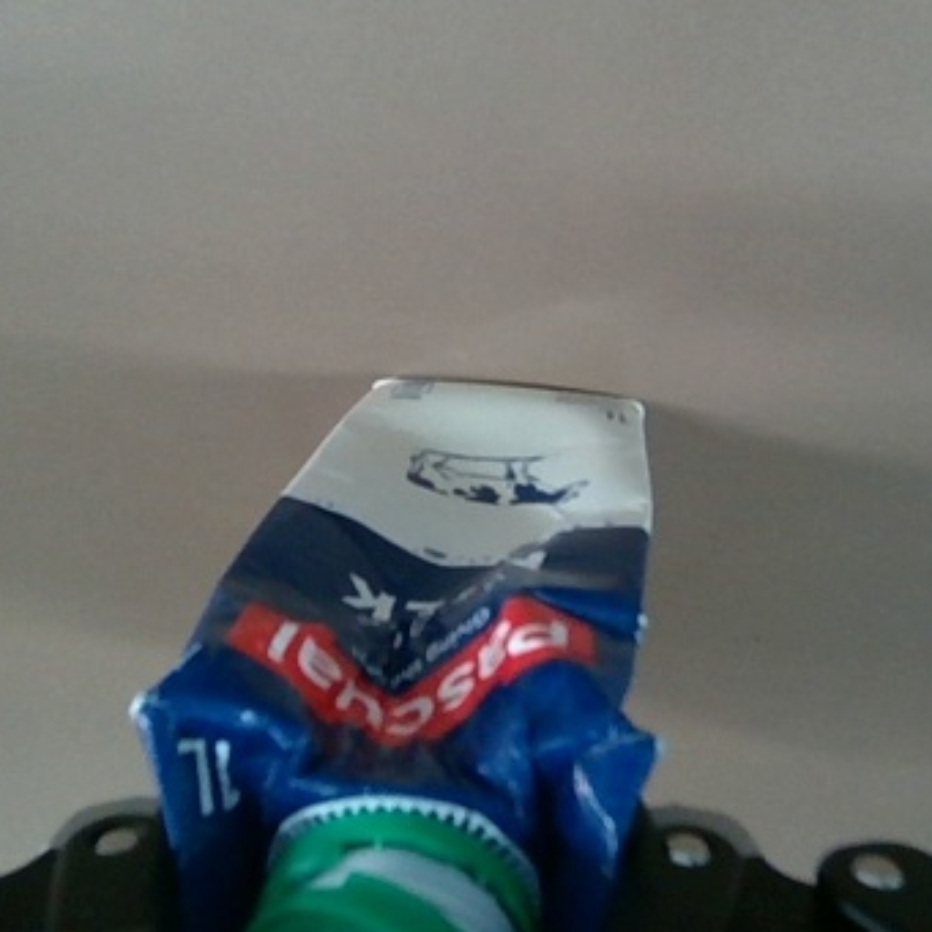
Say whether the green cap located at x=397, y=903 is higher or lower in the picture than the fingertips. In the picture, the green cap located at x=397, y=903 appears lower than the fingertips.
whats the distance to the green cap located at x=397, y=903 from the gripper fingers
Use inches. Around 1.5 inches to the green cap located at x=397, y=903.
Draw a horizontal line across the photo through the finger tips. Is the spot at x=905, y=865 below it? Yes.
